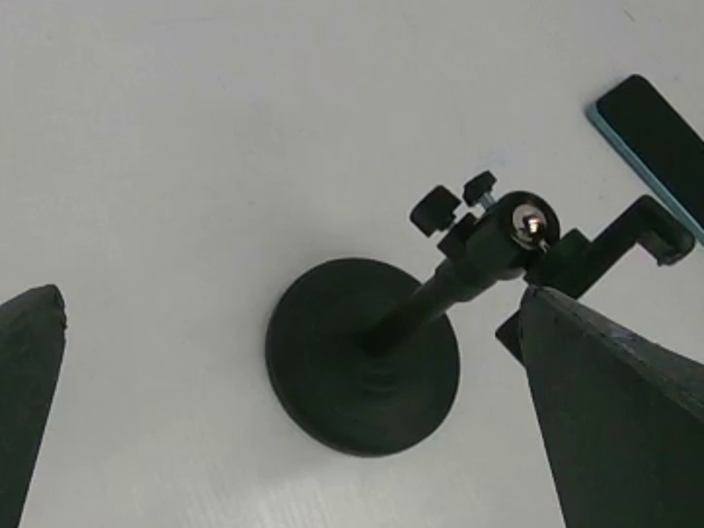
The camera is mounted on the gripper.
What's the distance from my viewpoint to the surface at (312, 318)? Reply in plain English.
16 inches.
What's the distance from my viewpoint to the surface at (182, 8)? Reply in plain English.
19 inches.
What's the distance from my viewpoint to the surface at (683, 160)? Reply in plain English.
23 inches.
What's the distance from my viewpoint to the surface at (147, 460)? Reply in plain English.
15 inches.
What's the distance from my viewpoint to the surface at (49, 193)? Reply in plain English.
16 inches.
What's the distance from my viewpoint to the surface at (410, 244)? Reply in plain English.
19 inches.
